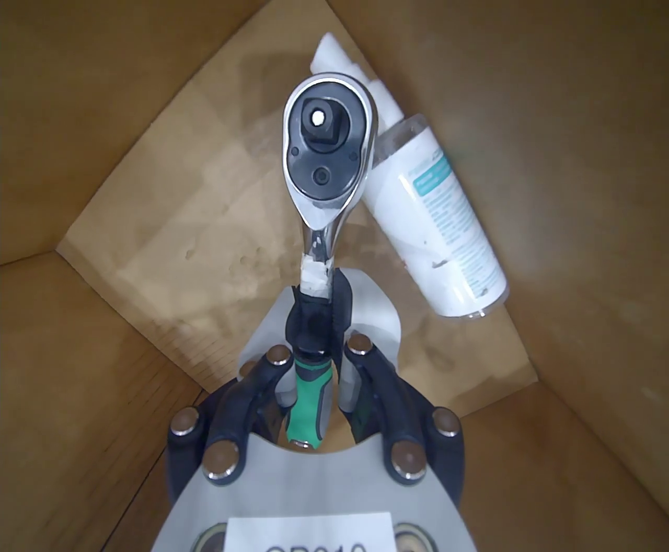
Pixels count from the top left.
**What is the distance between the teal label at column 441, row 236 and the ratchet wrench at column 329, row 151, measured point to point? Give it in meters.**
0.063 m.

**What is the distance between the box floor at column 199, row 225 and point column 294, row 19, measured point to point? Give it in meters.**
0.117 m.

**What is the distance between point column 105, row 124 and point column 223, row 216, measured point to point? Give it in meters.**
0.066 m.

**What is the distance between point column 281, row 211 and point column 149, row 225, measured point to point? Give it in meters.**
0.081 m.

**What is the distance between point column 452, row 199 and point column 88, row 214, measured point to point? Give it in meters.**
0.205 m.

